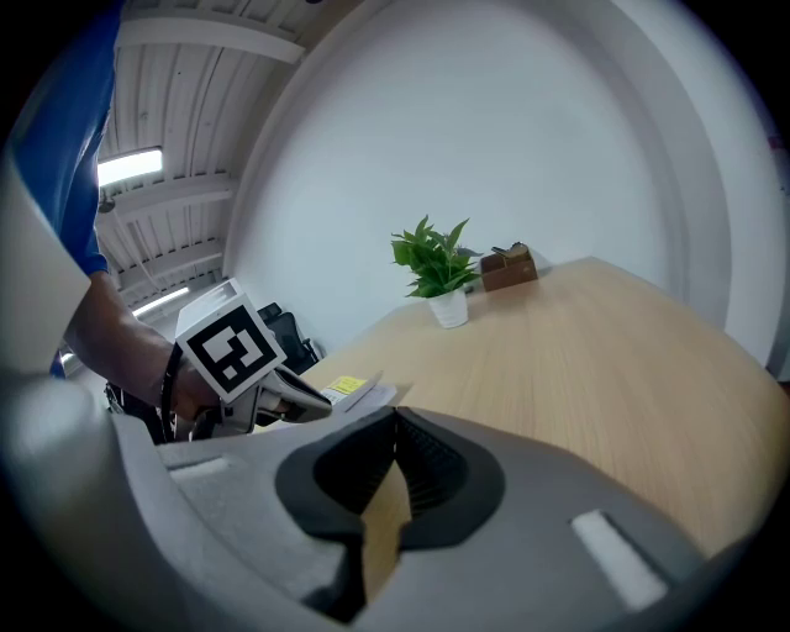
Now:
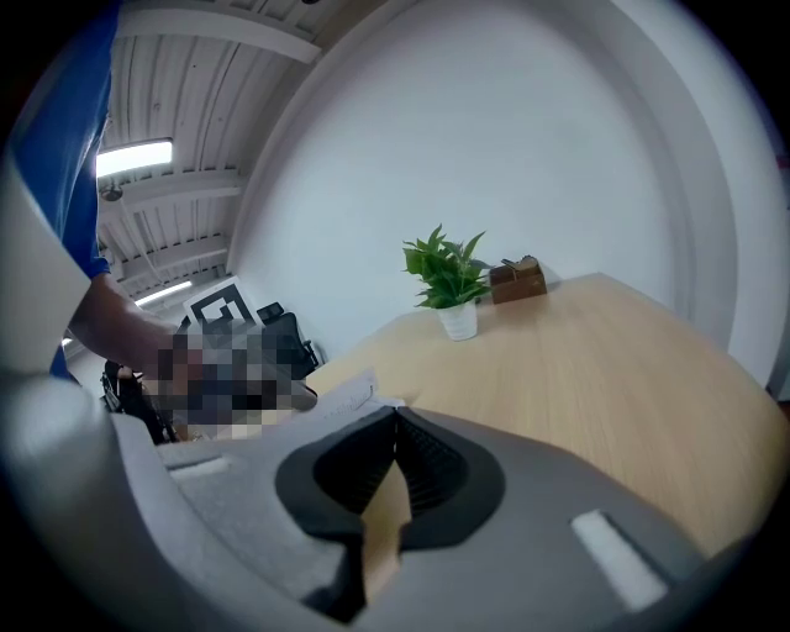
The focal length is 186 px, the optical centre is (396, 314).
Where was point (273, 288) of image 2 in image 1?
[270, 289]
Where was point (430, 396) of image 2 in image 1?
[422, 386]
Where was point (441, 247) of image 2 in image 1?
[428, 238]
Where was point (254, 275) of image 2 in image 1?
[251, 277]
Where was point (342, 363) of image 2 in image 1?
[338, 358]
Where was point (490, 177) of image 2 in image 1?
[477, 166]
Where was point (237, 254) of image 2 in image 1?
[232, 258]
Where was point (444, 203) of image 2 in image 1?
[433, 194]
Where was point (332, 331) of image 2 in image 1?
[330, 328]
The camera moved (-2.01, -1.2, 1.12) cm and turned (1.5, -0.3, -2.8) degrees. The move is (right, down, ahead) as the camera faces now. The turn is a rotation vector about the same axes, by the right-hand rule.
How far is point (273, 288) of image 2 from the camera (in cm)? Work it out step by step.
In image 1: (270, 289)
Lens distortion: too large to triangulate
Estimated depth ≈ 205.0 cm
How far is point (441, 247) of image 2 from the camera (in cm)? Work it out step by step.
In image 1: (428, 238)
Lens distortion: small
Without the rotation = (428, 238) rotated by (-1.5, 0.3, 2.8) degrees = (432, 245)
Disparity in x = 432 − 441 = -9 px, too small to triangulate
Estimated depth ≈ 42.5 cm
